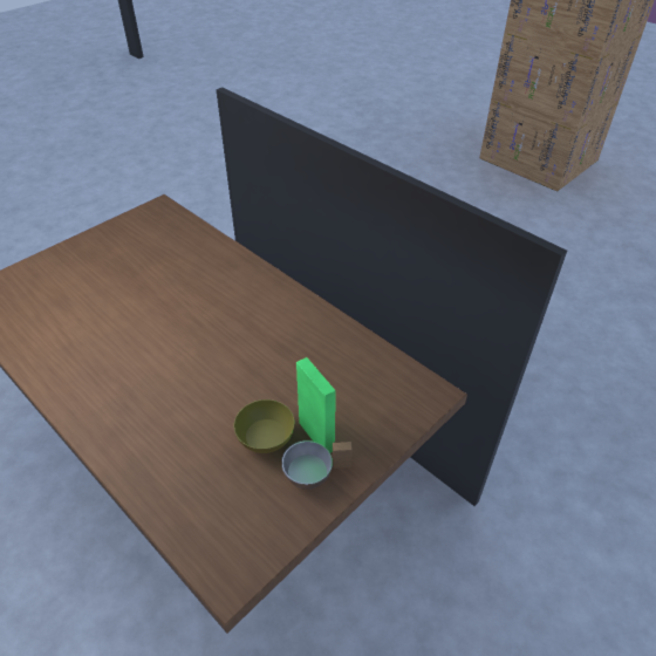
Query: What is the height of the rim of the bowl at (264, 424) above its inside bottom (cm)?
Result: about 3.3 cm
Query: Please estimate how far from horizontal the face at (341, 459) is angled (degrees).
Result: about 90 deg
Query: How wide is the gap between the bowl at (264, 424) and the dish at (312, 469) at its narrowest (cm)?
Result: about 1.2 cm
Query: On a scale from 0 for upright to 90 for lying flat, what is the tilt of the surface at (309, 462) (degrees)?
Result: about 89 deg
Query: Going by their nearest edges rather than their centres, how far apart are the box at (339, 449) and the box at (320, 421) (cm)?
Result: about 1.4 cm
